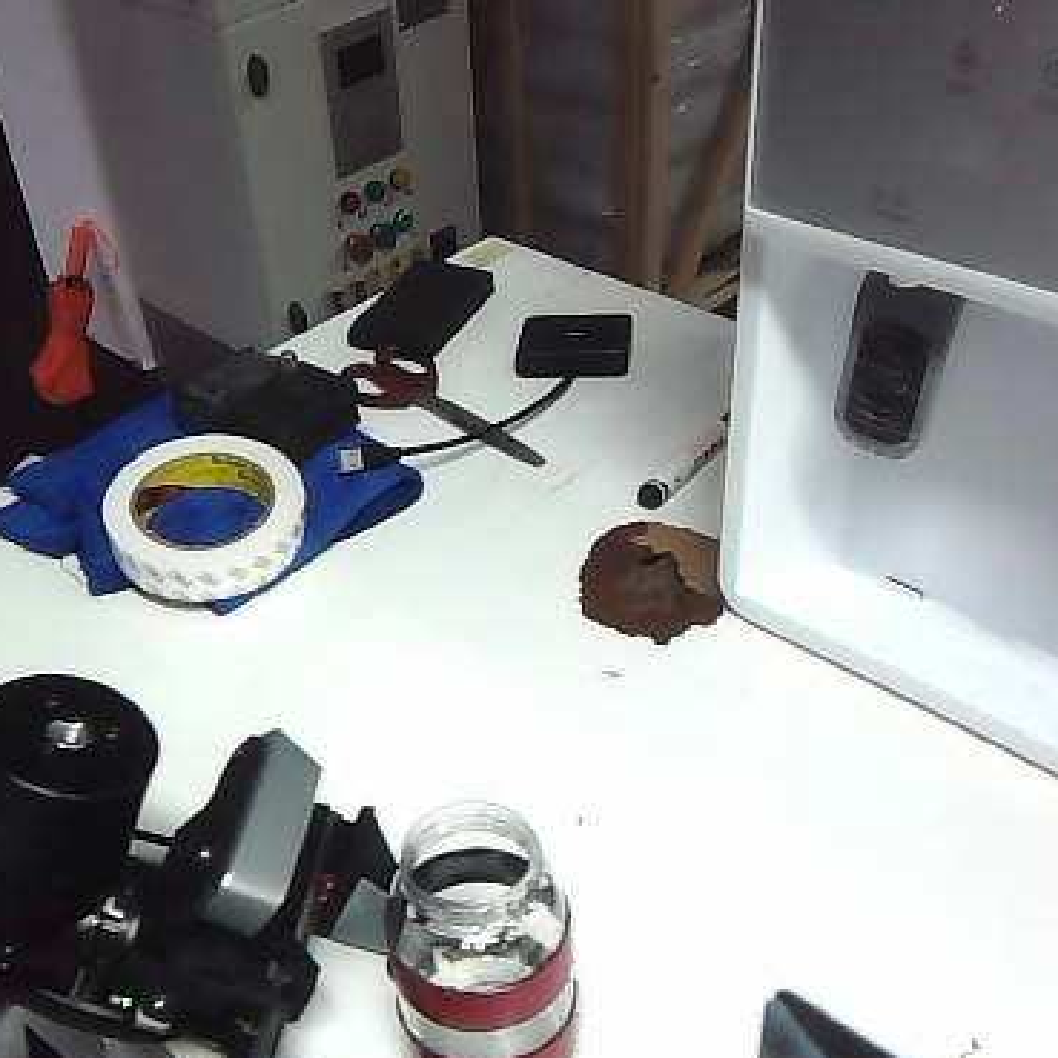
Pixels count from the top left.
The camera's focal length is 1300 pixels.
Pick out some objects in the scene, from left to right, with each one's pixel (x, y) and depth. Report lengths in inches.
1. red umbrella: [61, 371], 93.9 in
2. white tape roll: [170, 572], 27.9 in
3. scissors: [391, 379], 34.9 in
4. black marker: [652, 494], 29.7 in

